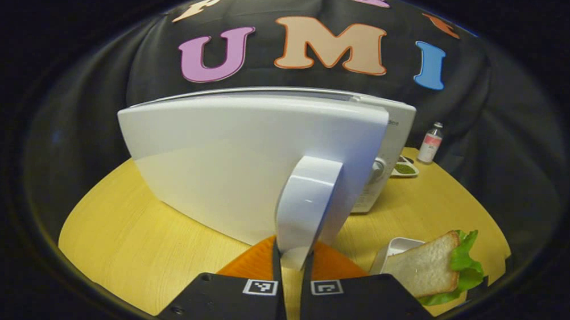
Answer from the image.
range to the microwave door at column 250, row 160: 0.118 m.
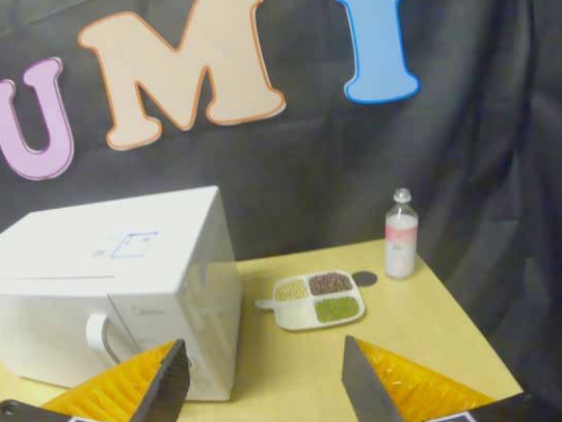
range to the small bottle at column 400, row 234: 0.553 m.
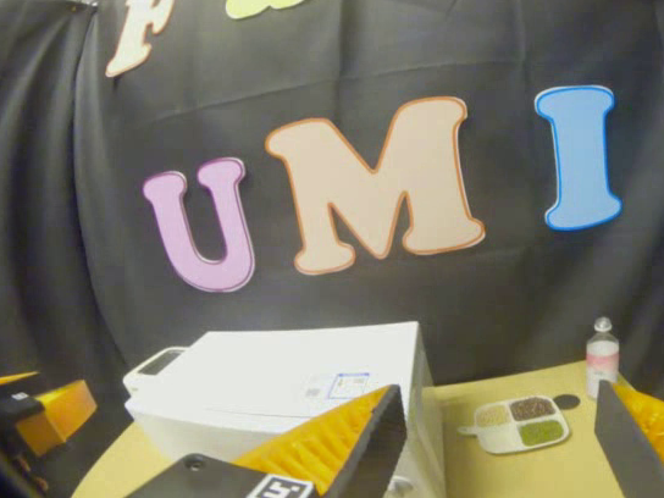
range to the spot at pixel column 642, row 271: 0.583 m.
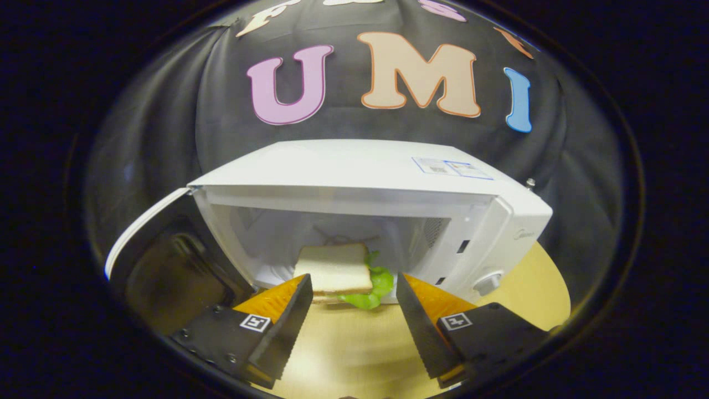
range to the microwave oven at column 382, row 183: 0.139 m.
